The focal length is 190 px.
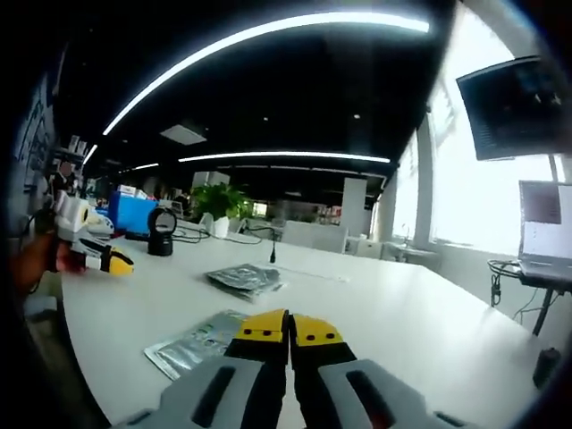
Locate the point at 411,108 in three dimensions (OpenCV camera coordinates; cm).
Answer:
(168.5, -163.9, 204.4)

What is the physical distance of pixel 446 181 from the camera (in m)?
1.426

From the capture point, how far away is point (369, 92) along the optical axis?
201.2cm

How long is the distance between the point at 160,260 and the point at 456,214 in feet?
6.266

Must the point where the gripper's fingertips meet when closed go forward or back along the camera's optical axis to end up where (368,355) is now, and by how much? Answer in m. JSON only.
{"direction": "forward", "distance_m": 0.047}

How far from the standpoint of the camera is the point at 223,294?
0.303 meters

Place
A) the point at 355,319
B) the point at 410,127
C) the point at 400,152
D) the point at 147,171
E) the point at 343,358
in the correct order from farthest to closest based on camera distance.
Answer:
the point at 147,171, the point at 400,152, the point at 410,127, the point at 355,319, the point at 343,358

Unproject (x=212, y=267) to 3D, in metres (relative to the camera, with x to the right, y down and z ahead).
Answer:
(-0.216, 0.122, 0.441)

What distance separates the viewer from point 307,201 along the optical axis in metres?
4.997

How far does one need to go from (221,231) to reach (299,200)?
13.306 feet

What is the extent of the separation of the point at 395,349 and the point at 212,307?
0.886 ft

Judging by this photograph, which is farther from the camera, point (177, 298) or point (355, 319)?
point (355, 319)

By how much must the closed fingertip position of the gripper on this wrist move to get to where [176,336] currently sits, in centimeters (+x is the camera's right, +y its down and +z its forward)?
(-14.7, 7.6, 2.3)

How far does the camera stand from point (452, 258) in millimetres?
1123

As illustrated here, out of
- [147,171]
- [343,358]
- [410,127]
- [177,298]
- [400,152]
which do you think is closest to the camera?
[343,358]

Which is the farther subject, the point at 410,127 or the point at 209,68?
the point at 410,127

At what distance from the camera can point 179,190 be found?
4804 millimetres

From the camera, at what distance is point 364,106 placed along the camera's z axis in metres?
2.337

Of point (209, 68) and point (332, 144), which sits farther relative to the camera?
point (332, 144)

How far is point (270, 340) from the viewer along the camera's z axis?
0.233ft

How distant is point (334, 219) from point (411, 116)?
3276 millimetres

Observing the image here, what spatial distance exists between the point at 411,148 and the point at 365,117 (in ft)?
3.300

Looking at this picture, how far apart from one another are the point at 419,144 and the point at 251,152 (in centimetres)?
352.6

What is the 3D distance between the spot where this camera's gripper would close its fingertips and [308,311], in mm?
197

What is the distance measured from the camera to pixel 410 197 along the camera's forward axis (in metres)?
2.718

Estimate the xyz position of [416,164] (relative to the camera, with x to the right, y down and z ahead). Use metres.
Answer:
(1.896, -0.886, 2.463)

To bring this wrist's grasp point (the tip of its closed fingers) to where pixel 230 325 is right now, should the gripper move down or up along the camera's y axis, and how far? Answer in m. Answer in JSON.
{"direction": "down", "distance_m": 0.081}
